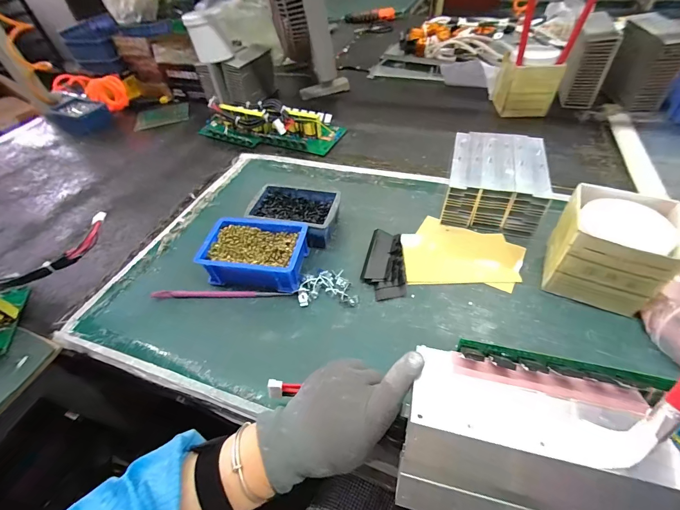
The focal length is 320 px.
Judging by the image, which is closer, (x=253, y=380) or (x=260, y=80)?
(x=253, y=380)

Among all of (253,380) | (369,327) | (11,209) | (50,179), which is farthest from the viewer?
(50,179)

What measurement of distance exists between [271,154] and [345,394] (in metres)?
0.603

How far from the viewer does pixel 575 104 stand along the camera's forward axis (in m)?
0.771

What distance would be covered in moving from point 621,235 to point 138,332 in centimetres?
61.2

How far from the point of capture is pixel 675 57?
64.4 centimetres

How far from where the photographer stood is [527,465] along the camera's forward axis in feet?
0.832

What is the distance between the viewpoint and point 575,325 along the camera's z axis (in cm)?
40.8

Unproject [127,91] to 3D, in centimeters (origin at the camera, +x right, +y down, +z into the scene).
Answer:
(-63.1, -48.6, 95.2)

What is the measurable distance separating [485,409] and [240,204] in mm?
527

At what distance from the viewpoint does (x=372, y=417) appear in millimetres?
258

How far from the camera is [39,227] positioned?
0.601 m

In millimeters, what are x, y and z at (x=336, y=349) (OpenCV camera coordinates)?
(-4, 121, 407)

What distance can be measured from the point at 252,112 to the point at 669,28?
3.056 ft

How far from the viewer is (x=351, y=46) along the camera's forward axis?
47.62 inches

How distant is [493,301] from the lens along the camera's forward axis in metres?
0.438

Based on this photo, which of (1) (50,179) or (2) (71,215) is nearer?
(2) (71,215)

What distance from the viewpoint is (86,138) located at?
0.840 meters

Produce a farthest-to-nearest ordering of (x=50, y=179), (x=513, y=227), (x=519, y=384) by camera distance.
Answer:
(x=50, y=179) → (x=513, y=227) → (x=519, y=384)

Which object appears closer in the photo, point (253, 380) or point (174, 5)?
point (253, 380)

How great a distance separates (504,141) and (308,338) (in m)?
0.468

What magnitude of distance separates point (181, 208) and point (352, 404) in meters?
0.519

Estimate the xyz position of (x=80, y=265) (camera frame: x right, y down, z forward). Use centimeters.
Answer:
(-40.7, 1.7, 50.3)
